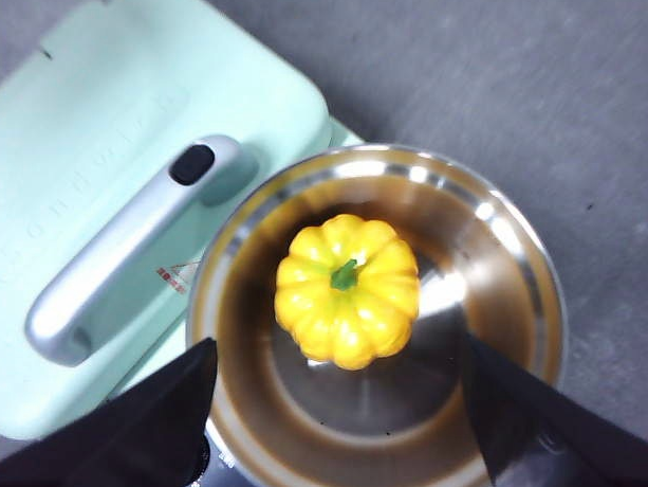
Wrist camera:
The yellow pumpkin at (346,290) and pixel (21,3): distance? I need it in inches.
About 15.9 in, straight-line.
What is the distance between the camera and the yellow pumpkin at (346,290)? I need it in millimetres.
About 235 mm.
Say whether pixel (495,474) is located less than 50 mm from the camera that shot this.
No.
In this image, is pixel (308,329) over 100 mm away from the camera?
Yes.
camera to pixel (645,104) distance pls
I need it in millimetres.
That's 363 mm.
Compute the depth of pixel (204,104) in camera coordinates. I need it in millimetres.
It's roughly 286 mm from the lens.
